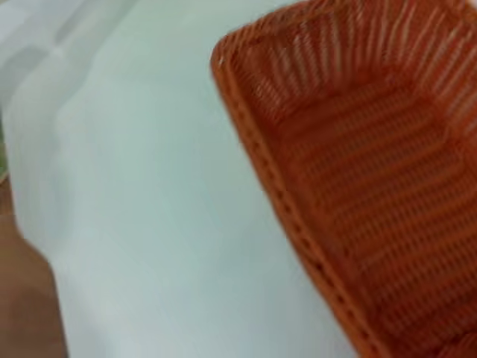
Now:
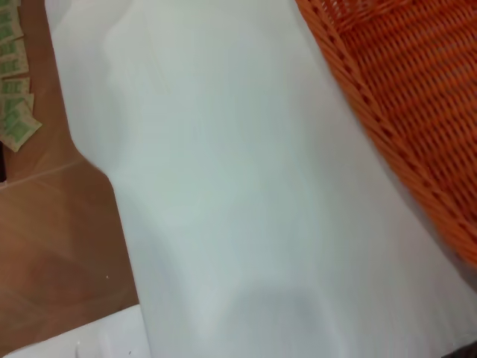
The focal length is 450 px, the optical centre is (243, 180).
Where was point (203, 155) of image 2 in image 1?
[143, 244]
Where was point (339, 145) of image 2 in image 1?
[276, 234]
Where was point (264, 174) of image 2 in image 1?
[201, 266]
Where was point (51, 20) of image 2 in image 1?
[0, 100]
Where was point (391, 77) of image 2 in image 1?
[328, 165]
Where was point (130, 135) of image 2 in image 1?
[71, 223]
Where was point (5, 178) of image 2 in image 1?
out of view
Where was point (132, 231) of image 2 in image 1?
[67, 327]
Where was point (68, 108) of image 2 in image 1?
[13, 193]
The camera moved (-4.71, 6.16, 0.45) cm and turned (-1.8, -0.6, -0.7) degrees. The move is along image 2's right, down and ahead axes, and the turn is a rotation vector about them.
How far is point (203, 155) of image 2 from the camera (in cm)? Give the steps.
Match in image 1: (143, 244)
Lens distortion: small
With the camera's turn undone = (143, 244) rotated by (1.8, 0.6, 0.7) degrees = (148, 228)
Shift in y = 228 - 155 = 73 px
Pixels from centre = 228 - 180 = 48 px
Depth = (focal length · move down - pixels from centre · move ahead) / shift = (450 · 6.16 - 48 · 0.45) / 73 = (2772 - 21.6) / 73 = 2750.4 / 73 = 37.7 cm
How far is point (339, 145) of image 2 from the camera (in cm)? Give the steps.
Match in image 1: (276, 234)
Lens distortion: small
With the camera's turn undone = (276, 234) rotated by (1.8, 0.6, 0.7) degrees = (280, 220)
Shift in y = 220 - 145 = 75 px
Pixels from centre = 220 - 180 = 40 px
Depth = (focal length · move down - pixels from centre · move ahead) / shift = (450 · 6.16 - 40 · 0.45) / 75 = (2772 - 18) / 75 = 2754 / 75 = 36.7 cm
